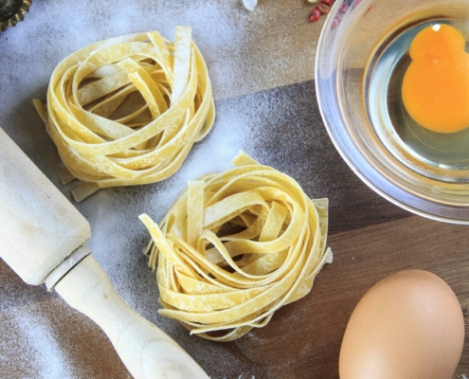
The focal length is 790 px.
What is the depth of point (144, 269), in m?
0.299
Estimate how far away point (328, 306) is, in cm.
29.7
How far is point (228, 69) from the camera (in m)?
0.308
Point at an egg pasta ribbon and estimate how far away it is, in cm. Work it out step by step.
Location: (236, 250)
Edges: (160, 311), (306, 195)
Size in the image = √((306 - 160)² + (311 - 195)²) = 186 px
Real size ≈ 6.8 cm
Distance = focal length · real size / size in the image = 790 · 6.8 / 186 = 28.9 cm
